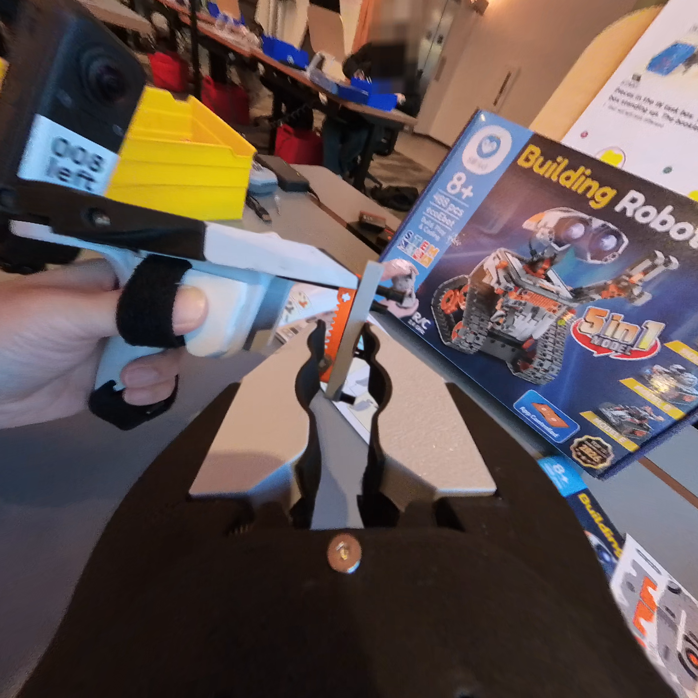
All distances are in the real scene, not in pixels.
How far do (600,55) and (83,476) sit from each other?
59.3 cm

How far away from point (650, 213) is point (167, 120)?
2.092 feet

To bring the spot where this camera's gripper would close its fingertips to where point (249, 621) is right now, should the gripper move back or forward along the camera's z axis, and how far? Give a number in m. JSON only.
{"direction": "back", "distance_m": 0.110}

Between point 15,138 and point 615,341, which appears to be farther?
point 615,341

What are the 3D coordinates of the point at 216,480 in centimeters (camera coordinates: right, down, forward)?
(-3.0, 3.0, 6.6)

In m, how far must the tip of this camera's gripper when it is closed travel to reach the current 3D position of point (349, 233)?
0.43

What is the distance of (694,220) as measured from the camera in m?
0.23

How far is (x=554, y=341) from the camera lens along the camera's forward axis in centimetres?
28.2

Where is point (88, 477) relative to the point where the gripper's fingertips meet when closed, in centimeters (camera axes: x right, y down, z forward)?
(-16.3, 9.4, 3.2)

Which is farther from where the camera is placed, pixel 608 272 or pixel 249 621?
pixel 608 272

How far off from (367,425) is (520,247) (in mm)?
231

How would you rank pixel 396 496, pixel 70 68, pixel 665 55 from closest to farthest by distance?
pixel 396 496 < pixel 70 68 < pixel 665 55

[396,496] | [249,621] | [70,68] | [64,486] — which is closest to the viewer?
[249,621]

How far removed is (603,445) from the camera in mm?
270

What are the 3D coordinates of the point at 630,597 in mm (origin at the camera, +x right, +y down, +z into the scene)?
(222, 195, 231)

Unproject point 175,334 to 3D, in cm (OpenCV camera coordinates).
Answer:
(-7.5, -0.6, 12.6)

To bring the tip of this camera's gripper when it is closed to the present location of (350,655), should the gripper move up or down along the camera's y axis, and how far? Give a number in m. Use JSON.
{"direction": "down", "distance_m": 0.055}

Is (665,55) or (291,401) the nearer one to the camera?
(291,401)

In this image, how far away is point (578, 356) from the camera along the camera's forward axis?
10.76 inches

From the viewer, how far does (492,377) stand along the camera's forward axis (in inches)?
12.30

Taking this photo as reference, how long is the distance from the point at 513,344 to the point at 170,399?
30.4 cm

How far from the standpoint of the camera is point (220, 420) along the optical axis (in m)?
0.08

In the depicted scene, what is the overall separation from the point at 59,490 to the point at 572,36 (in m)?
7.06

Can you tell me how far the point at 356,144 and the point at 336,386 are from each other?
105.73 inches

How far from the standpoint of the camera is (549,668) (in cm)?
3.9

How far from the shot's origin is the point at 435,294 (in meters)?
0.34

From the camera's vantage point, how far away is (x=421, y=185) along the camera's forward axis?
3.69m
